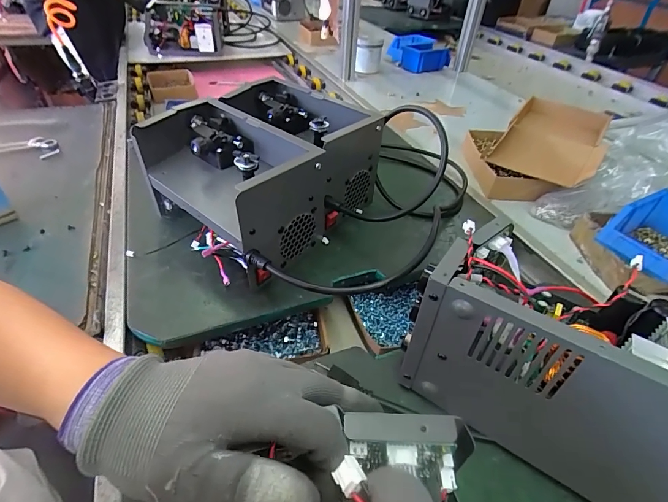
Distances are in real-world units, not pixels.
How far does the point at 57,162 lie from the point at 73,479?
60.2 centimetres

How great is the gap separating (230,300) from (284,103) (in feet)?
1.215

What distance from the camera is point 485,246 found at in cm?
34.9

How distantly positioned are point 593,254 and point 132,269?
27.45 inches

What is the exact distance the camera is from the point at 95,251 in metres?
0.540

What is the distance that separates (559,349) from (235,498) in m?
0.235

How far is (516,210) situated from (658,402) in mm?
504

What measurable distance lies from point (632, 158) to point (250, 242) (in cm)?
69.7

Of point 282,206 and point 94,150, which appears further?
point 94,150

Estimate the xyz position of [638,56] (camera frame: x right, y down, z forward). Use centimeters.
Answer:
(148.0, -94.6, 174.8)

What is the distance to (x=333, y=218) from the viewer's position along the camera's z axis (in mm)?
565

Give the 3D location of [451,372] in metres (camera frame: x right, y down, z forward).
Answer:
(0.110, 0.113, 0.336)

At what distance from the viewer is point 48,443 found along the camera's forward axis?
0.407 metres

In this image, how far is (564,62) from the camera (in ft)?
5.482

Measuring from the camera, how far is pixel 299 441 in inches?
7.26

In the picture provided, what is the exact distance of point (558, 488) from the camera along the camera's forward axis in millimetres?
328

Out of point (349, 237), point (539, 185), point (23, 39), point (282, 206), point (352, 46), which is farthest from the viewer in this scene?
point (23, 39)

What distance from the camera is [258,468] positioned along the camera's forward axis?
17.0 cm

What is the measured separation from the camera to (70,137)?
2.630 feet

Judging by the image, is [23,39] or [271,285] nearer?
[271,285]

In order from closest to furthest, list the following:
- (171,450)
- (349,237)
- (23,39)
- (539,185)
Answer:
1. (171,450)
2. (349,237)
3. (539,185)
4. (23,39)

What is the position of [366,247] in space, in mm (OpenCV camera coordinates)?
(53, -5, 576)

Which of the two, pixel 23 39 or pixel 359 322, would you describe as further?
pixel 23 39
